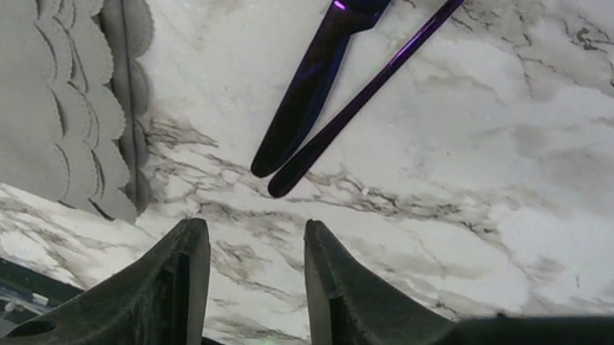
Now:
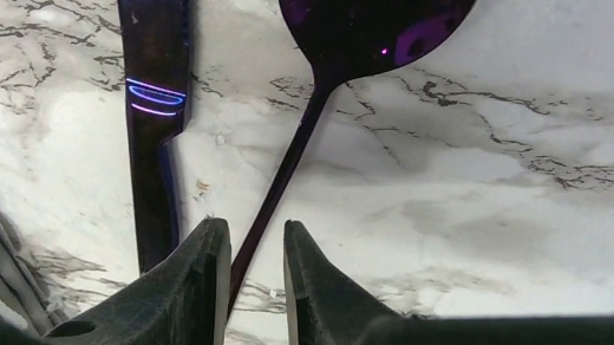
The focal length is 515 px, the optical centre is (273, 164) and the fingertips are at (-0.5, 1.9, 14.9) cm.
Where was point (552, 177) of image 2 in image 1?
out of view
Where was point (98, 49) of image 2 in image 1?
out of view
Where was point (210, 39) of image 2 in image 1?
out of view
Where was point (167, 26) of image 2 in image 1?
out of view
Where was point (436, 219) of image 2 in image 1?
[537, 143]
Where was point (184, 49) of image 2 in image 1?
out of view
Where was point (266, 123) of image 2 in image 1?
[439, 36]
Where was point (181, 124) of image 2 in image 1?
[371, 24]
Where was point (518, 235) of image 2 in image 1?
[596, 168]
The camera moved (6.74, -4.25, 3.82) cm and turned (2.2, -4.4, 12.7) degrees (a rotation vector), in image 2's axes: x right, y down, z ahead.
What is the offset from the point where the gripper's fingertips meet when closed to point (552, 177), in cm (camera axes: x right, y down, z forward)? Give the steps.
Same point in image 1: out of view, so can't triangulate
Depth ≈ 13.8 cm
Right of the camera = (x − centre x) × depth / focal length = (552 − 273) × 13.8 / 515 = 7.5 cm
Down from the camera = (y − centre y) × depth / focal length = (177 − 164) × 13.8 / 515 = 0.3 cm
Offset = (right, down, depth) − fingertips = (7.5, 0.3, 13.8) − (-0.5, 1.9, 14.9) = (8.0, -1.6, -1.1) cm
Is that point where the fingertips would close? no
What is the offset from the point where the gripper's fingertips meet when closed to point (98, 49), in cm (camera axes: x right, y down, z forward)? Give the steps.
Same point in image 1: out of view, so can't triangulate
Depth ≈ 14.7 cm
Right of the camera = (x − centre x) × depth / focal length = (98 − 273) × 14.7 / 515 = -5.0 cm
Down from the camera = (y − centre y) × depth / focal length = (49 − 164) × 14.7 / 515 = -3.3 cm
Offset = (right, down, depth) − fingertips = (-5.0, -3.3, 14.7) − (-0.5, 1.9, 14.9) = (-4.5, -5.2, -0.2) cm
Is that point where the fingertips would close? no
